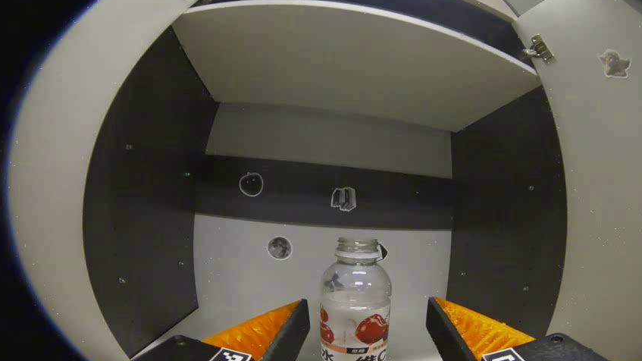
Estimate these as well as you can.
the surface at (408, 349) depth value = 25.6 centimeters
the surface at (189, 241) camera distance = 34.9 centimeters
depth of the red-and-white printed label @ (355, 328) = 15.3 centimeters
